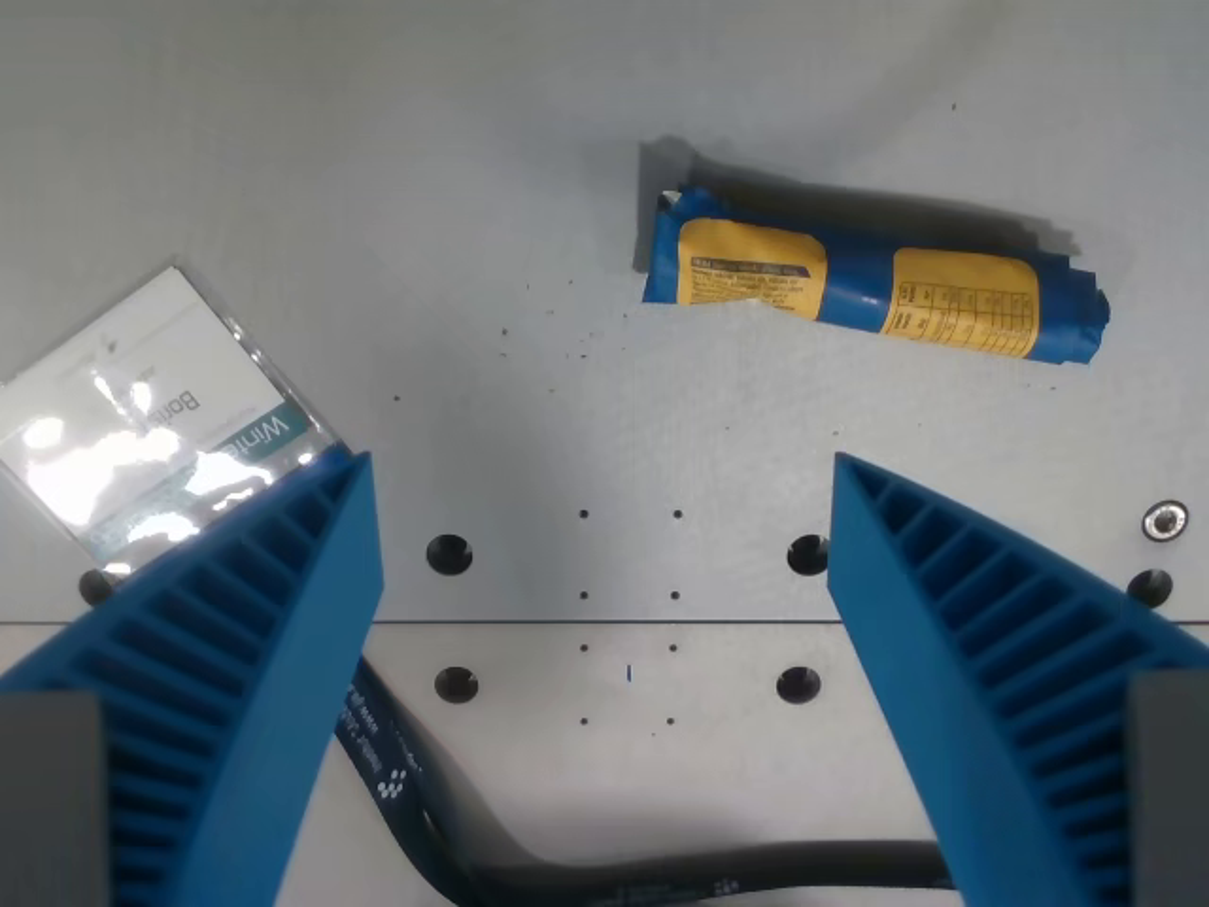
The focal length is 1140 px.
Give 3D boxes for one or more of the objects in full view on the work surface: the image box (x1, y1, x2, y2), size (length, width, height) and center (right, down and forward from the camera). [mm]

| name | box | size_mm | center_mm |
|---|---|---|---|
| blue and yellow roll | [644, 187, 1109, 363] | [152, 36, 35] | [92, -60, 388] |

